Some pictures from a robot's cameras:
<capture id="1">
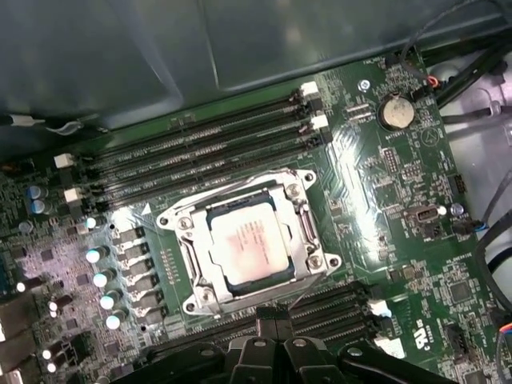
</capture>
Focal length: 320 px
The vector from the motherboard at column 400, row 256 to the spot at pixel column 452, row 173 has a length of 6 cm.
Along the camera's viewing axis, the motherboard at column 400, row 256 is 20 cm out.
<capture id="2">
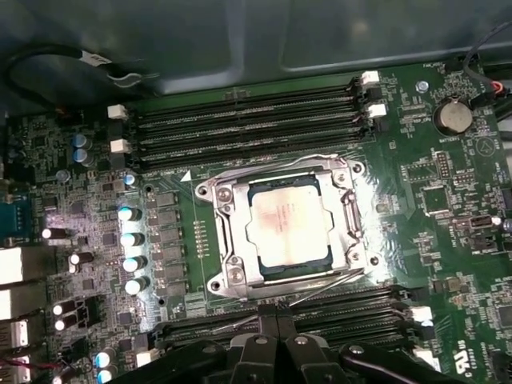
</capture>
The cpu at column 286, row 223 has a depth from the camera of 18 cm.
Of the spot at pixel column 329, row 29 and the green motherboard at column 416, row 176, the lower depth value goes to the spot at pixel column 329, row 29.
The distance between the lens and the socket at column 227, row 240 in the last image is 18 cm.
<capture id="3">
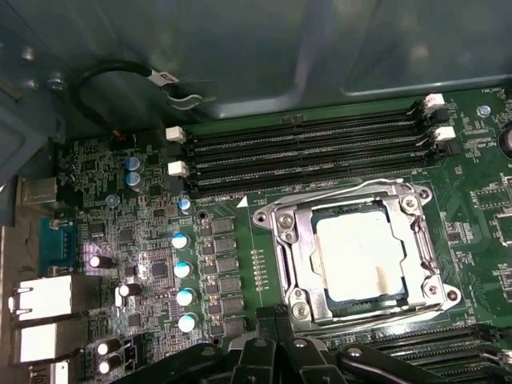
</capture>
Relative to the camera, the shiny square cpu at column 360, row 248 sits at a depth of 17 cm.
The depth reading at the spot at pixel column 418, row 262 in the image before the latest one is 19 cm.
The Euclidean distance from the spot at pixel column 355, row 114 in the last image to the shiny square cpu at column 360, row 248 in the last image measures 8 cm.
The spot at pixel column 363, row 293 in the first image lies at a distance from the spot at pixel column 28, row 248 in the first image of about 21 cm.
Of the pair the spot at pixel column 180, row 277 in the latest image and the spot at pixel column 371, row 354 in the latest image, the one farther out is the spot at pixel column 180, row 277 in the latest image.
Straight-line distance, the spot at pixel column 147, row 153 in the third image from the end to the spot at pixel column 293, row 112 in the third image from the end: 9 cm.
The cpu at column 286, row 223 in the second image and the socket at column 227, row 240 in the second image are 4 cm apart.
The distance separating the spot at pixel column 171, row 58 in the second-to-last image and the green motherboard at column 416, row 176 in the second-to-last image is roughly 16 cm.
